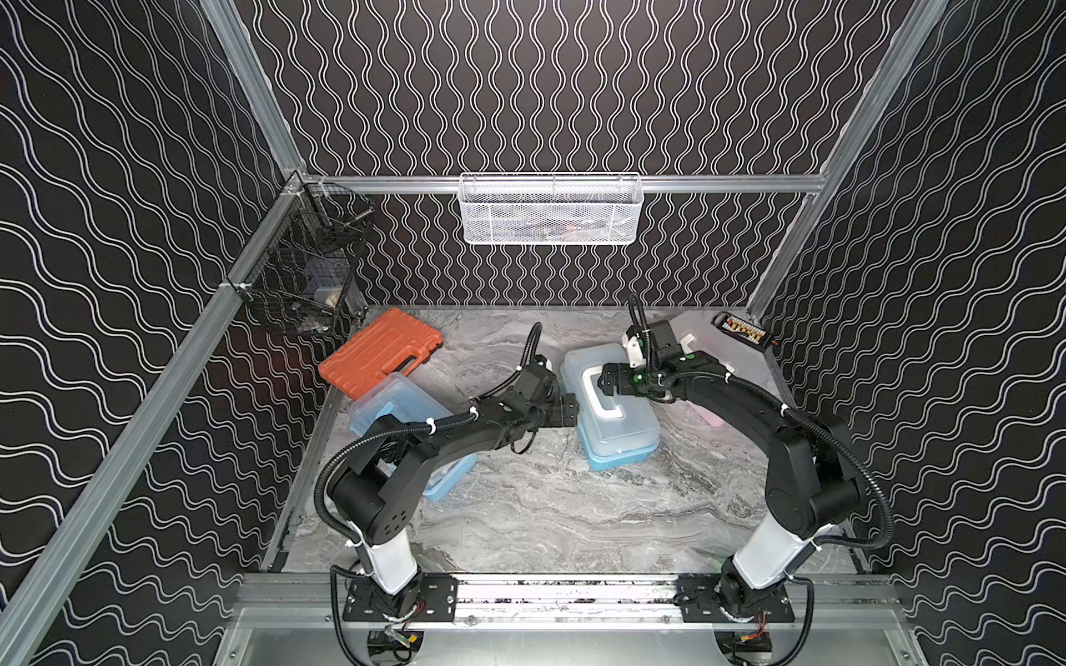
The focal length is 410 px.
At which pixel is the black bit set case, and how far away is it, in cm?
(735, 327), 115.6 cm
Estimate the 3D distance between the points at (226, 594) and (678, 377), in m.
0.868
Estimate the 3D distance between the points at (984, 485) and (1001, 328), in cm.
22.9
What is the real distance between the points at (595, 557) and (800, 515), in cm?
43.5
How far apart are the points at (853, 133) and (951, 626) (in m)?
0.905
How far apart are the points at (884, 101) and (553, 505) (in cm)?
102.7
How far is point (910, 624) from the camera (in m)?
0.736
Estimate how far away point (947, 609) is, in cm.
66.5
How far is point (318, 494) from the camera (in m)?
0.453
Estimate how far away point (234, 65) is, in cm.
75.1
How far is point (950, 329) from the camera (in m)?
0.653
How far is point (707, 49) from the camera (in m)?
0.772
